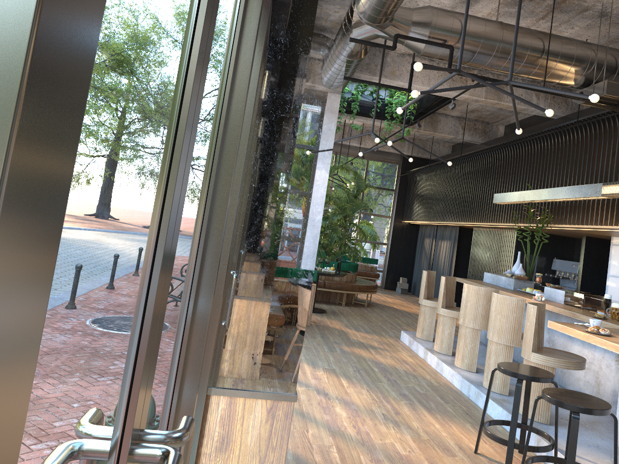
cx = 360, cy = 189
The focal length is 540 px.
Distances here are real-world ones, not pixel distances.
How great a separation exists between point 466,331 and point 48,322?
619 cm

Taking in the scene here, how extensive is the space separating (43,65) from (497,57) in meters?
5.95

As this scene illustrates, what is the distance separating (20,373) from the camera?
0.74ft

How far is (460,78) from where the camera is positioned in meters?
8.71

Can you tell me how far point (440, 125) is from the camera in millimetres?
12067

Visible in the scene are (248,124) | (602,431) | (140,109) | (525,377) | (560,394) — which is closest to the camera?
(140,109)

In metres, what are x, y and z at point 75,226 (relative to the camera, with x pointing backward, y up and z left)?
(-0.45, -0.03, 0.24)

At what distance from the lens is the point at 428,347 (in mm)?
7227

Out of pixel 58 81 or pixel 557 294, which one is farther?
pixel 557 294

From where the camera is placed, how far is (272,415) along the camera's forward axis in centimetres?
236

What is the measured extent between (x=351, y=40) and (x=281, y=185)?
128 inches

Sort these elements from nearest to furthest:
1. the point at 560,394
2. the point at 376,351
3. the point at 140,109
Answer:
the point at 140,109
the point at 560,394
the point at 376,351

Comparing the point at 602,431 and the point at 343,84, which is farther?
the point at 343,84

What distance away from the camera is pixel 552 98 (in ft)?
29.6

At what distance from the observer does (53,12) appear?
201 millimetres

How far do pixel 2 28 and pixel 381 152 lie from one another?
626 inches

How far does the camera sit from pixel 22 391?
0.23m

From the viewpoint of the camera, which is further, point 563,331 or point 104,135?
point 563,331

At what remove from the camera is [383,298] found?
13329 millimetres

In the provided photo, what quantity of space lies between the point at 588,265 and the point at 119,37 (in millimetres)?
9577

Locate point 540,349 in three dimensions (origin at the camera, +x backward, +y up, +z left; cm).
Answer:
(-491, -147, -164)

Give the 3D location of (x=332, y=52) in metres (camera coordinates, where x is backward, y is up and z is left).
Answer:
(-2.50, 0.64, 0.13)

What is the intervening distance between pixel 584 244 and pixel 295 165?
25.8 feet
